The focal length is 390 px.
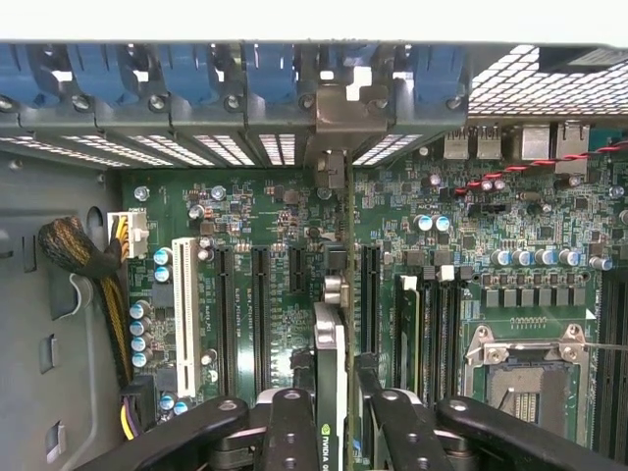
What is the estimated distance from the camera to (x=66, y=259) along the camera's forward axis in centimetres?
14.5

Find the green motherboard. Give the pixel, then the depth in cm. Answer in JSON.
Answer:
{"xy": [490, 226], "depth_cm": 22.0}

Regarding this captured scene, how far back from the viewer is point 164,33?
2.51 inches

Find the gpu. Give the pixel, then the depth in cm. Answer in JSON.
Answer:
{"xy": [331, 365], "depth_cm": 14.1}

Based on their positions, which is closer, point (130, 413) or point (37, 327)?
point (37, 327)

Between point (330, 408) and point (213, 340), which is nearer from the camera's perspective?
point (330, 408)

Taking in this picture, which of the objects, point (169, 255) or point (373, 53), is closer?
point (373, 53)

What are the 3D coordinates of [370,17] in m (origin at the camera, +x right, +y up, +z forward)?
(0.010, 0.038, 0.065)

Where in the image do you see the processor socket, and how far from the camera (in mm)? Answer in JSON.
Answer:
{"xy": [526, 373], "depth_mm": 226}

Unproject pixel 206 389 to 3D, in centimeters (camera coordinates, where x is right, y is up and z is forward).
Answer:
(-6.1, -8.5, 22.0)

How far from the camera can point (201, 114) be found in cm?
10.4

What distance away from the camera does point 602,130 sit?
20.7 cm

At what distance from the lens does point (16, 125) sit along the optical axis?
0.337 feet

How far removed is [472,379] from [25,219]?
0.773 feet

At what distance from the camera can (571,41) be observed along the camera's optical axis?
0.067 metres

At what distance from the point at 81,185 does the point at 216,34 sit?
0.150 metres

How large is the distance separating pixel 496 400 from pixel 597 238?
4.41 inches

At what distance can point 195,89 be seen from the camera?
0.094 meters

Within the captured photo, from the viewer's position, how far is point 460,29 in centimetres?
6.6

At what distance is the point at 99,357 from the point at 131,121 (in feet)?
0.474
